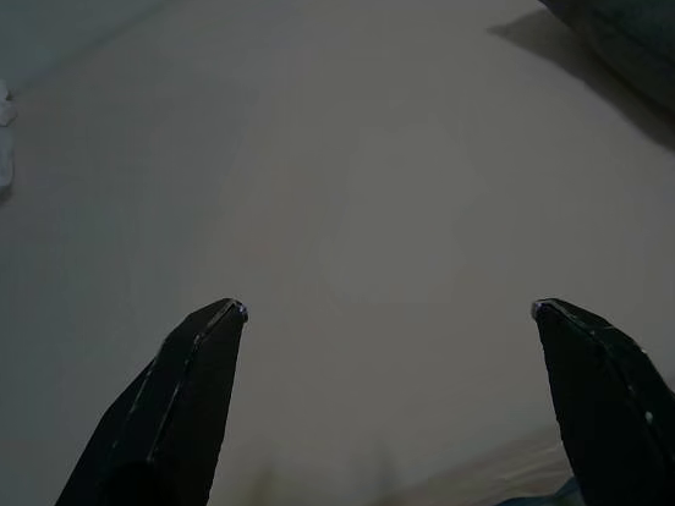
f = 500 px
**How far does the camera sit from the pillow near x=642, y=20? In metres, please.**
The camera sees the pillow near x=642, y=20 at a depth of 0.361 m.

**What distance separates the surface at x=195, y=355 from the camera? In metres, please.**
The estimated depth of the surface at x=195, y=355 from the camera is 0.084 m.

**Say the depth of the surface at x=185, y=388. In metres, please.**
From the viewpoint of this photo, the surface at x=185, y=388 is 0.078 m away.

